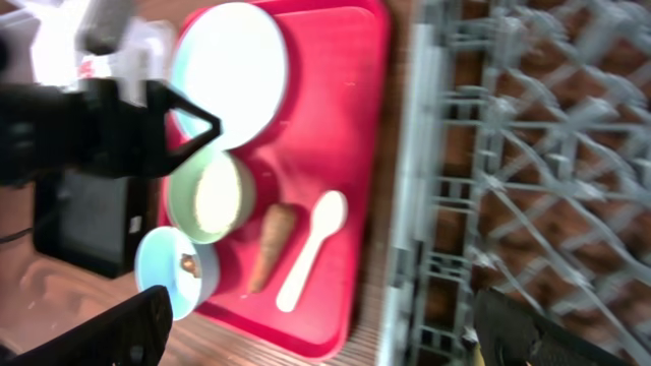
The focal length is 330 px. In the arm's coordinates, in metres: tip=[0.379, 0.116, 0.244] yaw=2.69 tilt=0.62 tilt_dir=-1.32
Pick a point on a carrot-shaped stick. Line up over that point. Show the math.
Carrot-shaped stick: at (279, 222)
Spot straight below the gripper: (419, 233)
Error right in the picture ≈ -0.155 m
Error up in the picture ≈ -0.001 m
Picture right, in the arm's axes = (cos(yaw), sin(yaw)) = (cos(2.69), sin(2.69)) = (-0.900, 0.436)
Picture up, in the arm's axes = (-sin(yaw), cos(yaw)) = (-0.436, -0.900)
Move = error right * picture right + error up * picture up = -0.155 * (-0.900, 0.436) + (-0.001) * (-0.436, -0.900) = (0.140, -0.067) m
Goal = tip + move = (0.379, 0.116) + (0.140, -0.067) = (0.519, 0.049) m
Length of the move = sqrt(0.140^2 + (-0.067)^2) = 0.155 m
Already lined up (within 0.02 m)? 0.155 >= 0.02, so no
